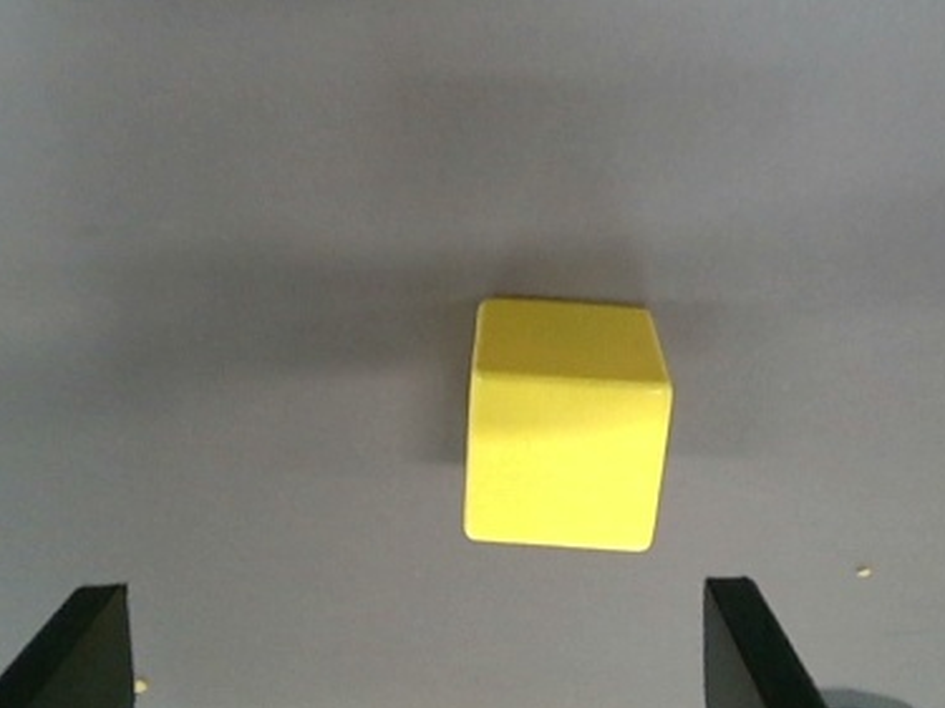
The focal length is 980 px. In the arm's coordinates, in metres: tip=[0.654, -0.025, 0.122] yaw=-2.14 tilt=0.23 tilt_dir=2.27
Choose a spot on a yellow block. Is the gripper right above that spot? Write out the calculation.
Yellow block: at (568, 376)
Where the gripper would land: (465, 337)
Gap right in the picture ≈ 0.027 m
Gap up in the picture ≈ 0.001 m
Picture right, in the arm's axes = (cos(yaw), sin(yaw)) = (cos(-2.14), sin(-2.14)) = (-0.539, -0.842)
Picture up, in the arm's axes = (-sin(yaw), cos(yaw)) = (0.842, -0.539)
Move = gap right · picture right + gap up · picture up = 0.027 · (-0.539, -0.842) + 0.001 · (0.842, -0.539) = (-0.014, -0.023) m
Target = tip + move = (0.654, -0.025) + (-0.014, -0.023) = (0.640, -0.048) m
Distance to move = √((-0.014)² + (-0.023)²) = 0.027 m
Lined up (within 0.02 m)? 0.027 ≥ 0.02, so no
